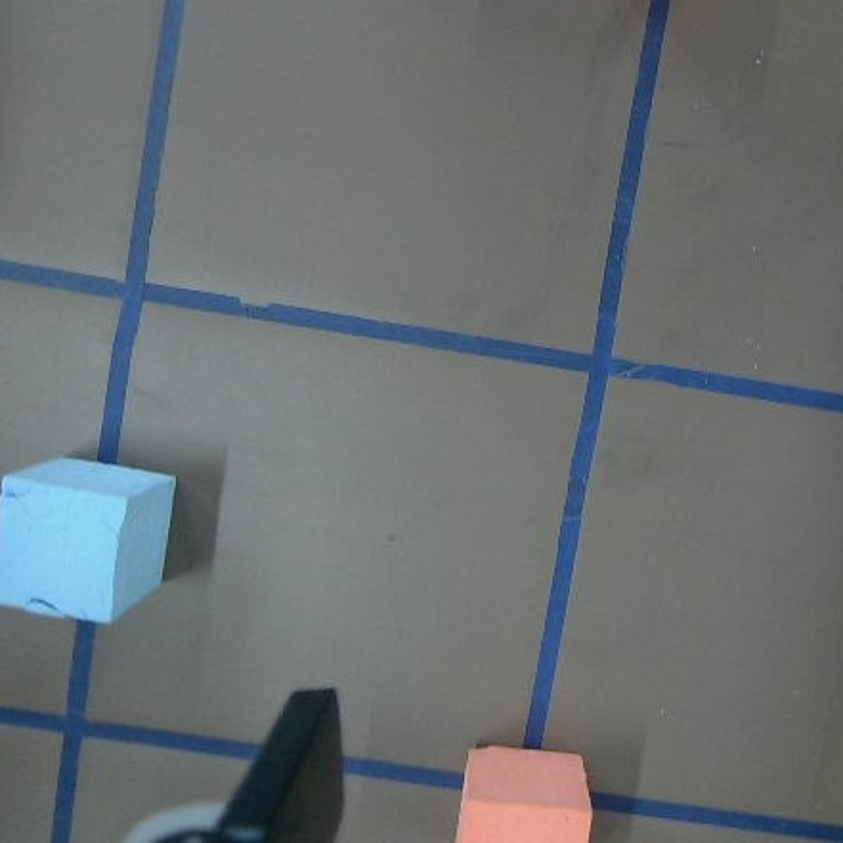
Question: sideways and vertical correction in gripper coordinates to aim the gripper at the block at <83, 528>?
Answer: Left 0.223 m and down 0.036 m

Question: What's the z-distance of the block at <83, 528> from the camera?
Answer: 0.410 m

